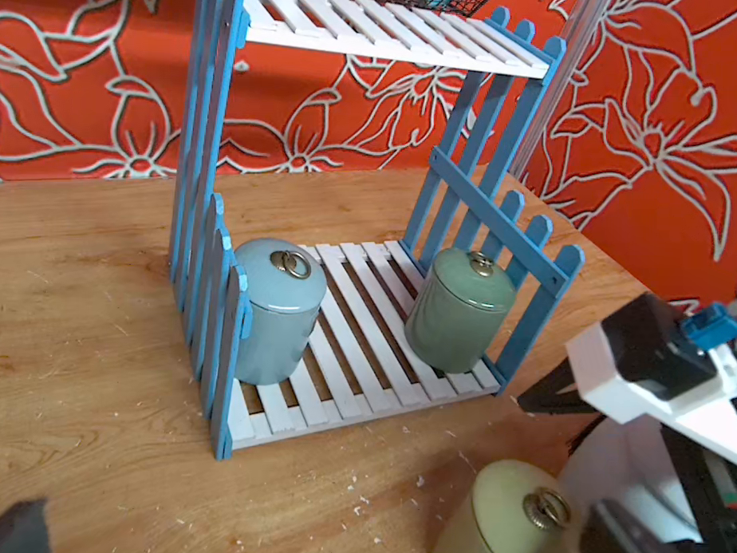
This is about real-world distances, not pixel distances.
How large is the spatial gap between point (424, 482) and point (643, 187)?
65.5cm

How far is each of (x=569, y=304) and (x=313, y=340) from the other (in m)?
0.377

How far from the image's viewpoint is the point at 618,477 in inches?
15.92

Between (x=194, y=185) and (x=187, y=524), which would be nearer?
(x=187, y=524)

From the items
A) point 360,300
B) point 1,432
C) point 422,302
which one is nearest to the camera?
point 1,432

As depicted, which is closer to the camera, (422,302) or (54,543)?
(54,543)

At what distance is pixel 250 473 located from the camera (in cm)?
41.0

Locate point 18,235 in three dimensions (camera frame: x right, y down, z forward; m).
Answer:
(-0.347, -0.039, 0.493)

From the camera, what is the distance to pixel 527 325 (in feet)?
1.704

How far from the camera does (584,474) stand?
17.07 inches

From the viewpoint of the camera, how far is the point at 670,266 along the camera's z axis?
2.915 feet

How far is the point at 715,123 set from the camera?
0.807 metres

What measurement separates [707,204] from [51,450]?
34.52 inches

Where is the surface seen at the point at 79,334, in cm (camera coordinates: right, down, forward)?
(-24.9, 4.6, 44.0)

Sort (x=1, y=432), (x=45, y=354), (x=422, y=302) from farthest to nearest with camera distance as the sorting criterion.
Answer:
1. (x=422, y=302)
2. (x=45, y=354)
3. (x=1, y=432)

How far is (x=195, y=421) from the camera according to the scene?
42.3 centimetres

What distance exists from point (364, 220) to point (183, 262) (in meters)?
0.317

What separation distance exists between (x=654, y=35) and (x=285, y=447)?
807mm

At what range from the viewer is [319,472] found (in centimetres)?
43.3

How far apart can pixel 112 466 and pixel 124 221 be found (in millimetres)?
272

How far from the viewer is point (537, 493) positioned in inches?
14.48

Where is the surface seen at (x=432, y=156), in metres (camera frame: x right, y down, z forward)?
(0.068, -0.129, 0.602)
